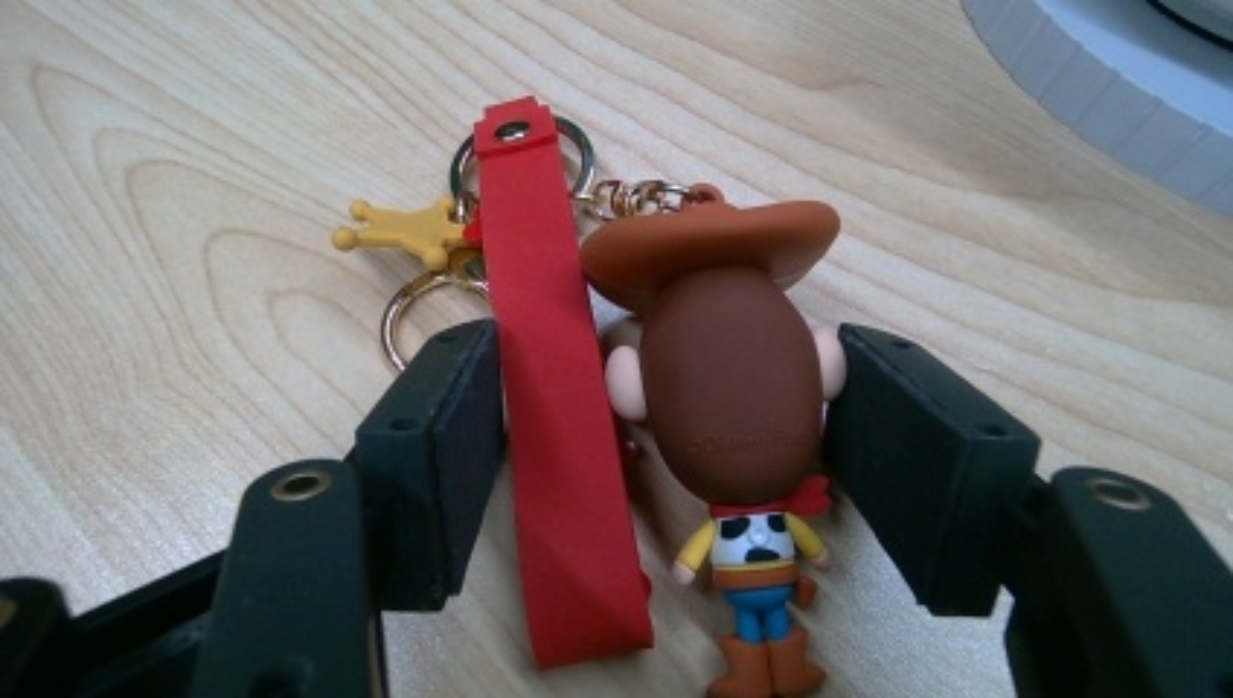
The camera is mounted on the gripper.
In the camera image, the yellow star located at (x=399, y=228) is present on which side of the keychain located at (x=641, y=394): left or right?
left
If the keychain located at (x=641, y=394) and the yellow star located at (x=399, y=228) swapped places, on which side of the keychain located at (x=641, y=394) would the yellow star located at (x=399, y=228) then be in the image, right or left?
right
